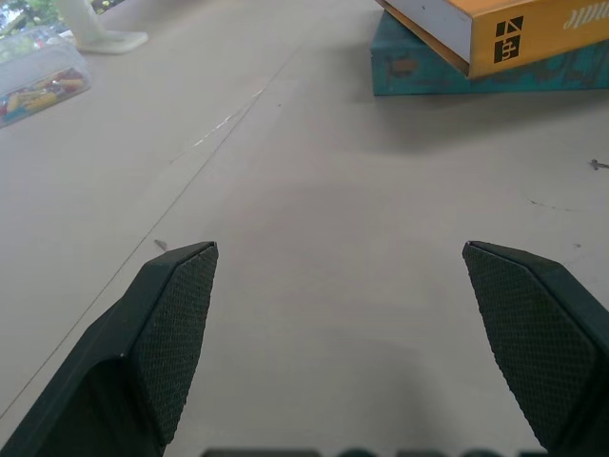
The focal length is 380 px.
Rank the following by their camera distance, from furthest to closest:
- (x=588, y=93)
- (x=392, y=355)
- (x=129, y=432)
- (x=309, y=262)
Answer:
(x=588, y=93) → (x=309, y=262) → (x=392, y=355) → (x=129, y=432)

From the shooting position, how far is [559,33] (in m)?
0.16

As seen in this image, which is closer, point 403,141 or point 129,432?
point 129,432

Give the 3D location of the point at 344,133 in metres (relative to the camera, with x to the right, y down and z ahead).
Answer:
(0.023, -0.056, 0.215)

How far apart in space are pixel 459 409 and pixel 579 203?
0.341 feet

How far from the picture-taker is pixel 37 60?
39.3 centimetres

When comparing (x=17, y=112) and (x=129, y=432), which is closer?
(x=129, y=432)

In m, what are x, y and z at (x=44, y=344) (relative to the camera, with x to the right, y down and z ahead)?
(-0.109, 0.048, 0.154)

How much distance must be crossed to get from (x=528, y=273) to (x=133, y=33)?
0.49m

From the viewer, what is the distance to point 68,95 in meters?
0.35

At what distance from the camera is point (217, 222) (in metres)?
0.19

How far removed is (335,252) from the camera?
0.15 metres

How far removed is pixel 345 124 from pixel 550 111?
108 mm

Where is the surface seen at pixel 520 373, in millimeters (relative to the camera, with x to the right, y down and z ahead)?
(44, 29, 76)

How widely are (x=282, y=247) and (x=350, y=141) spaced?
0.08m

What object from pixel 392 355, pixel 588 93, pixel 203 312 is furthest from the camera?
pixel 588 93

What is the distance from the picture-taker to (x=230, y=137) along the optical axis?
0.24m

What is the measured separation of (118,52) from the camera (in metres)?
0.40

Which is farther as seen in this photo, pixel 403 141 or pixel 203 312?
pixel 403 141

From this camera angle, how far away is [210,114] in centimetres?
26.2

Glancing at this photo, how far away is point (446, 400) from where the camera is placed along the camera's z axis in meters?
0.10

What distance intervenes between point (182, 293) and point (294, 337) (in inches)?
2.43

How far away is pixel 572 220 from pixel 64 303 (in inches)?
8.59
